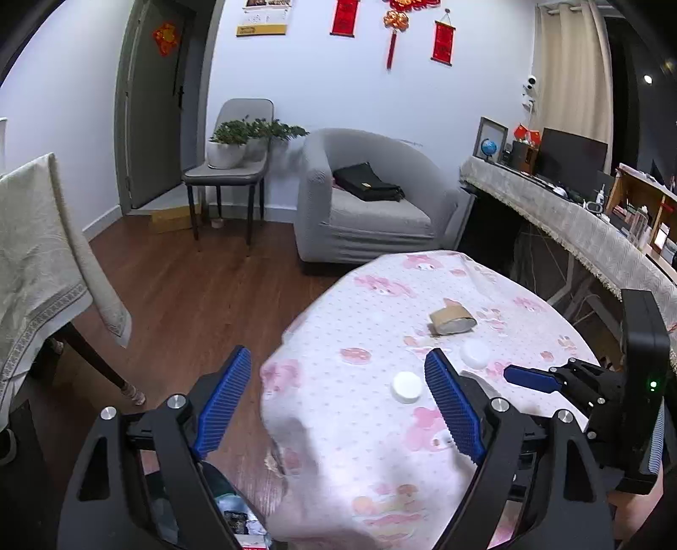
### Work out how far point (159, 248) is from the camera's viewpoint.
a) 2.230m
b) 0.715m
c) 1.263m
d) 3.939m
c

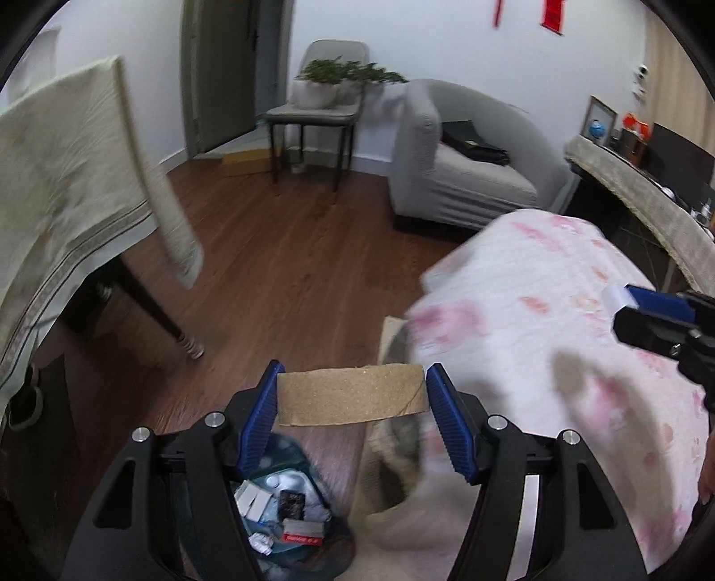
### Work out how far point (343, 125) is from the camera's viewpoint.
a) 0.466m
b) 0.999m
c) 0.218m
b

